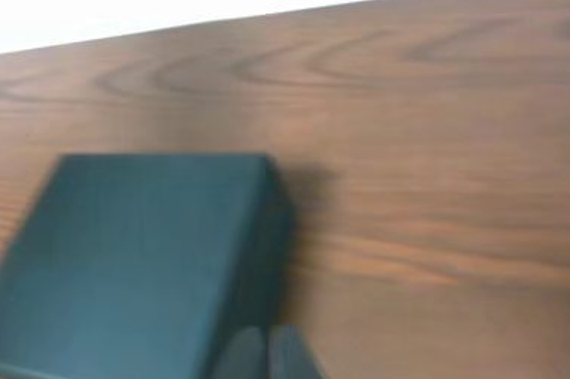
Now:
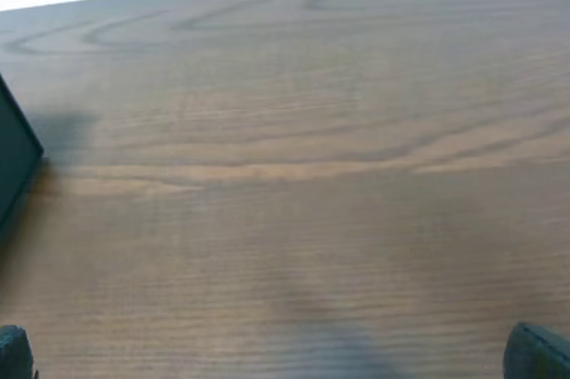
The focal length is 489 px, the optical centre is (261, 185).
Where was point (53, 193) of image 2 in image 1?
[310, 265]
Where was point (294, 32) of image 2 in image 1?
[551, 73]
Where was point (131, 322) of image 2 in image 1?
out of view
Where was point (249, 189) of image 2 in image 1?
[517, 294]
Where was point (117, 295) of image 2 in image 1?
out of view
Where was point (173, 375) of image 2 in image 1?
out of view
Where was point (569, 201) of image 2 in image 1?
out of view
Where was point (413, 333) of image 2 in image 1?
out of view
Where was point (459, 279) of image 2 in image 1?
out of view
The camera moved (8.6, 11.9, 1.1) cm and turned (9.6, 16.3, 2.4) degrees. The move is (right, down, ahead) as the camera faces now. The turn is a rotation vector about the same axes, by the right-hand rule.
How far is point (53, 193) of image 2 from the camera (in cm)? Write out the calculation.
In image 1: (310, 265)
Lens distortion: small
Without the rotation = (310, 265) rotated by (-9.6, -16.3, -2.4) degrees = (174, 355)
Shift in y = 355 - 193 = 162 px
Pixels from centre = 355 - 185 = 170 px
Depth = (focal length * move down - pixels from centre * move ahead) / shift = (489 * 11.9 - 170 * 1.1) / 162 = (5819.1 - 187) / 162 = 5632.1 / 162 = 34.8 cm
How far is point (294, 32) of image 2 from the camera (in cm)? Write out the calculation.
In image 1: (551, 73)
Lens distortion: small
Without the rotation = (551, 73) rotated by (-9.6, -16.3, -2.4) degrees = (379, 157)
Shift in y = 157 - 32 = 125 px
Pixels from centre = 157 - 185 = -28 px
Depth = (focal length * move down - pixels from centre * move ahead) / shift = (489 * 11.9 - (-28) * 1.1) / 125 = (5819.1 - (-30.8)) / 125 = 5849.9 / 125 = 46.8 cm
